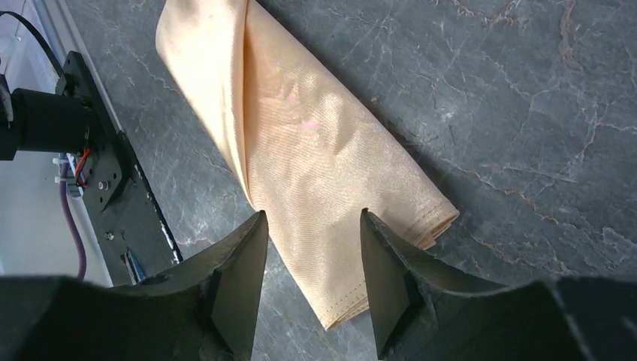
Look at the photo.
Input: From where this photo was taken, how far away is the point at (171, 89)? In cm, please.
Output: Estimated at 29 centimeters.
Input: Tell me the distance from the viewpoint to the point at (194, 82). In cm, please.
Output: It's roughly 23 centimeters from the lens.
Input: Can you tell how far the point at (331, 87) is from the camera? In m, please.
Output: It's 0.17 meters away.
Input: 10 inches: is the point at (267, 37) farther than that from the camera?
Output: Nope
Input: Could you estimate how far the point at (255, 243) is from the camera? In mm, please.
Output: The depth is 116 millimeters.
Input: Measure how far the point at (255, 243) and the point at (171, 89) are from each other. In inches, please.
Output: They're about 9 inches apart.
